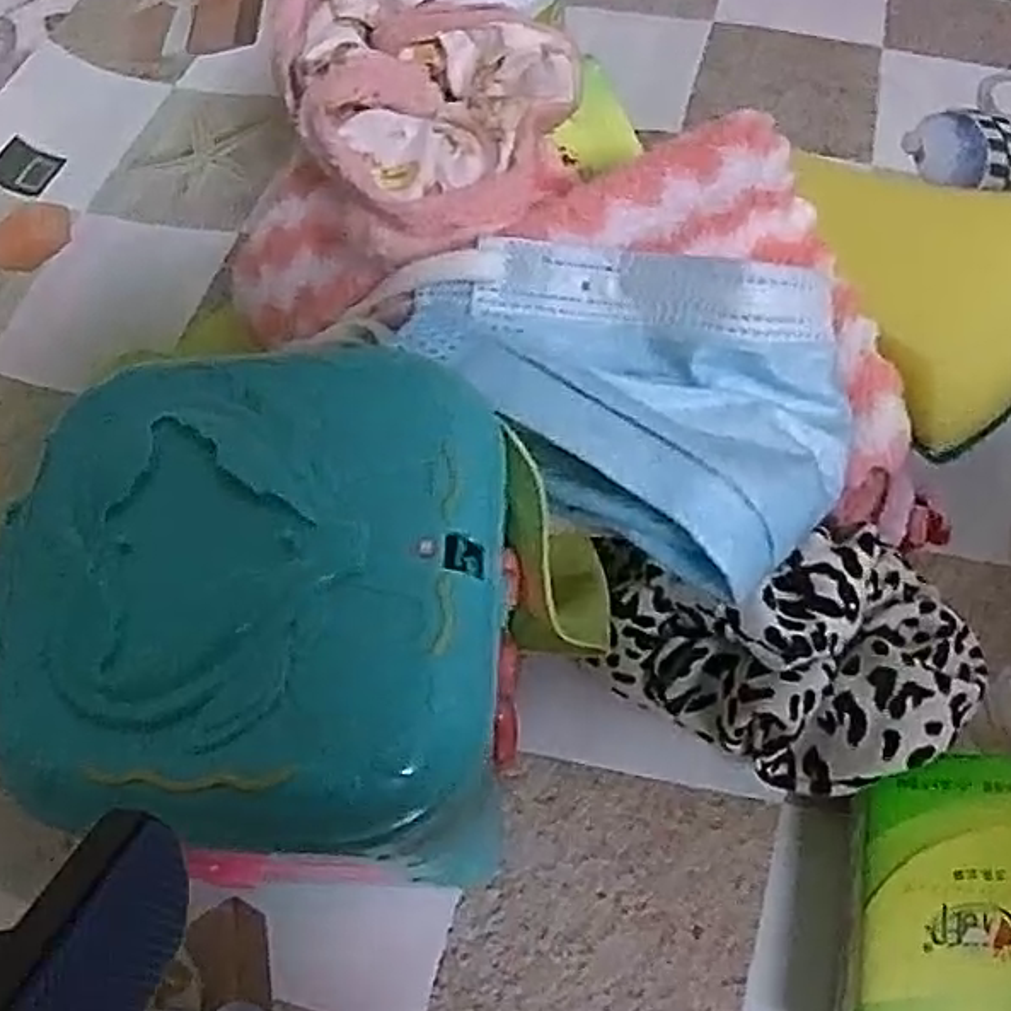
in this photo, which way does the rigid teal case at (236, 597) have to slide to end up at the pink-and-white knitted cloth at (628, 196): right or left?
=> right
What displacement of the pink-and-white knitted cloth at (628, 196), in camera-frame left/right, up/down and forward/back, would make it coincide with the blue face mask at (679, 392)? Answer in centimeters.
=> 0.9 centimeters right, then 4.2 centimeters down, then 1.4 centimeters back
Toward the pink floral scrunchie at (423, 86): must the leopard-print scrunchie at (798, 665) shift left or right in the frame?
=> left
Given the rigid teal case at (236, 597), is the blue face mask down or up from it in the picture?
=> up
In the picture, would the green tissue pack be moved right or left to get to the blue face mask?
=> left
